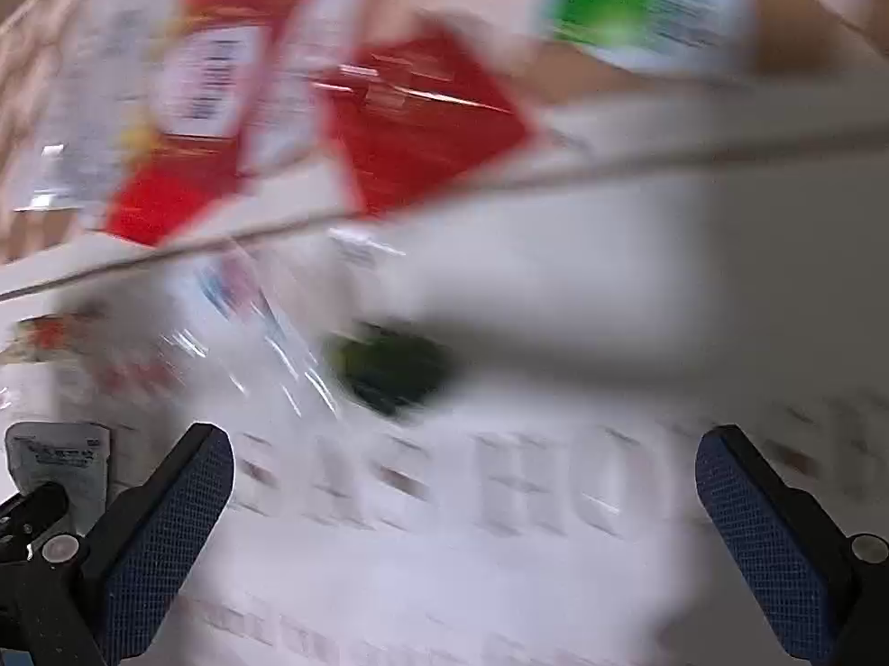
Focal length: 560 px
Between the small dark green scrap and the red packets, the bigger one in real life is the red packets.
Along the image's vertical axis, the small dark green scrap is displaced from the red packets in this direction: down.
